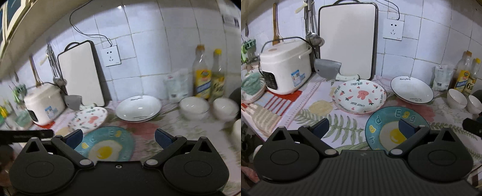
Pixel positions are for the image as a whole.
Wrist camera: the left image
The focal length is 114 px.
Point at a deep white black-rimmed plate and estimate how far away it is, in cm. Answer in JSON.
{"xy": [138, 107], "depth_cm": 51.9}
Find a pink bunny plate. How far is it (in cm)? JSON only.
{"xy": [89, 119], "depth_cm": 53.2}
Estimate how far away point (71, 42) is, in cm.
52.0
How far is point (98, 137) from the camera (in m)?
0.395
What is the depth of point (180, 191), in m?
0.033
